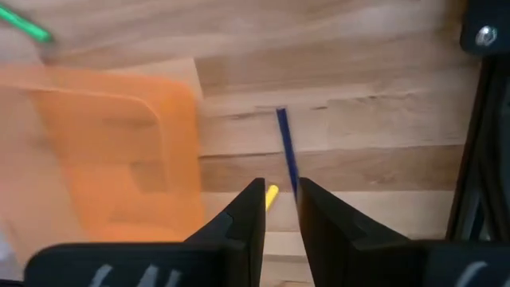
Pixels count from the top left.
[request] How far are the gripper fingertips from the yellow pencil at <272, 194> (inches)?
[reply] 5.7
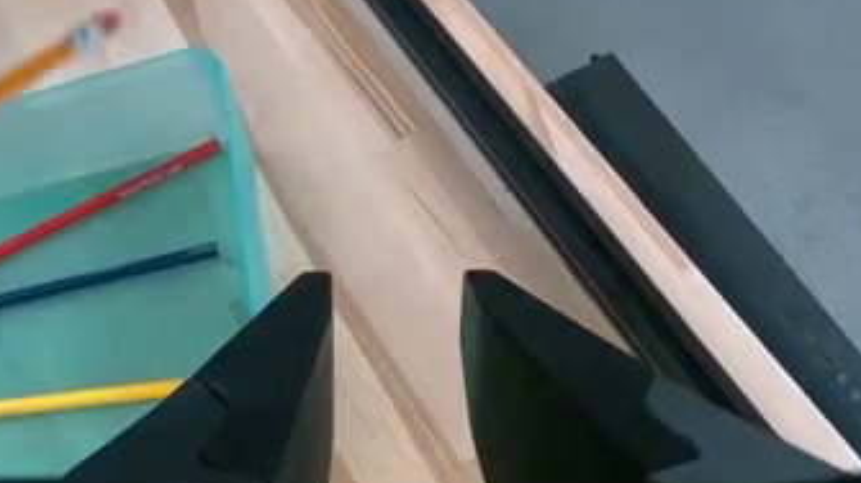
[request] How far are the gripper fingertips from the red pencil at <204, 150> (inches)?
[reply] 13.4
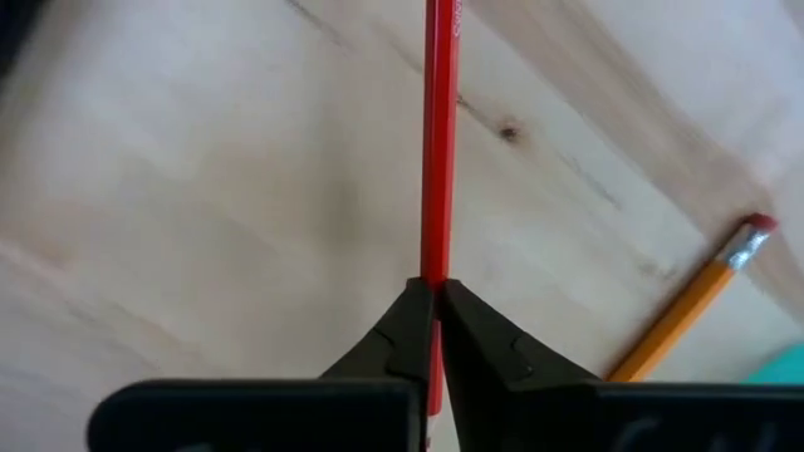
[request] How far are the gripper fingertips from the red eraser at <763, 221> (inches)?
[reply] 4.3
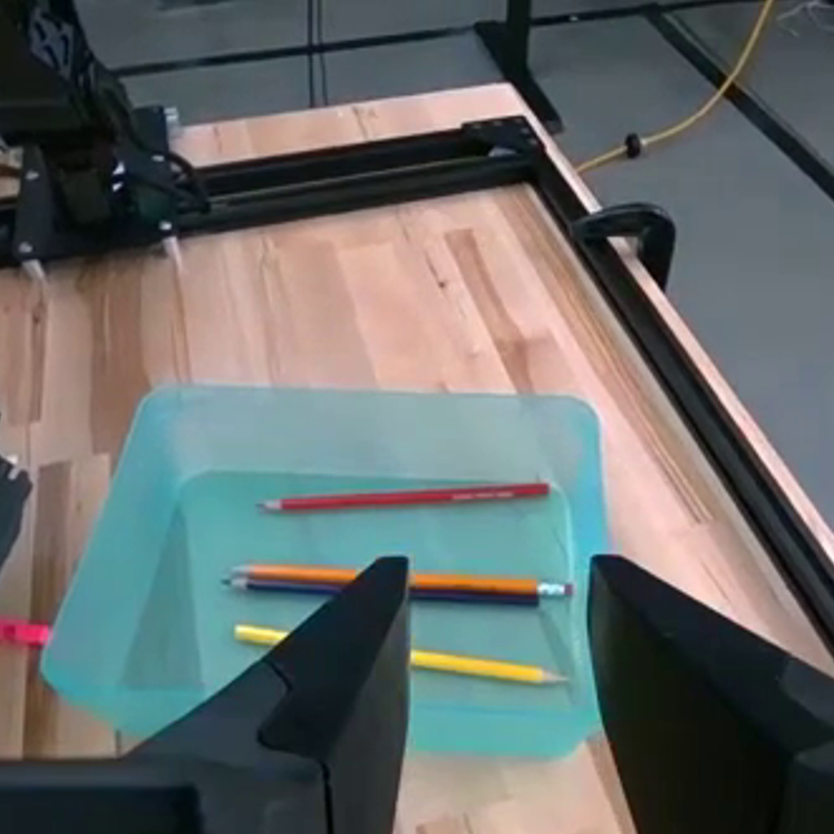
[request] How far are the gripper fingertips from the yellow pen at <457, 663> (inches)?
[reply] 12.9
